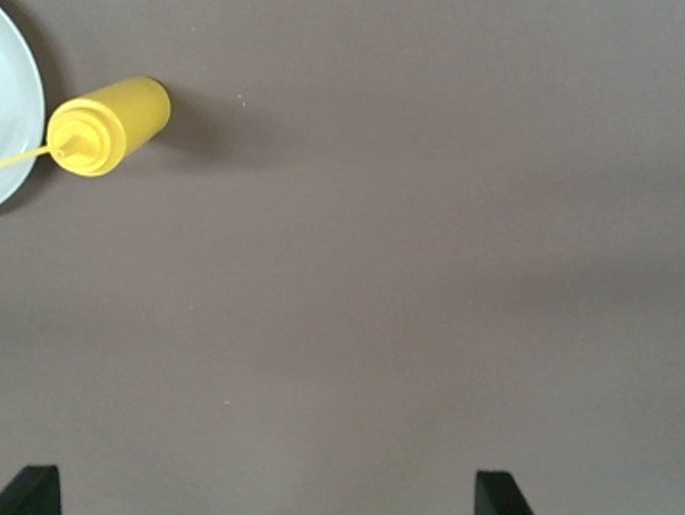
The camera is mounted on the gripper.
please estimate depth for the point at (190, 147)
In cm, please. Number only. -> 55.9
please estimate depth for the point at (327, 386)
In cm, please. Number only. -> 63.2
please estimate depth for the point at (563, 245)
In cm, please. Number only. -> 58.7
please estimate depth for the point at (329, 338)
In cm, please. Number only. -> 61.7
please estimate depth for the point at (569, 156)
In cm, please. Number only. -> 56.1
please estimate depth for the point at (55, 53)
In cm, please. Number only. -> 53.4
Depth reading at the point at (653, 490)? In cm, please. Number only. -> 66.9
What's the spatial distance between the point at (55, 53) and the point at (653, 490)? In cm, please. Number only. -> 64.6
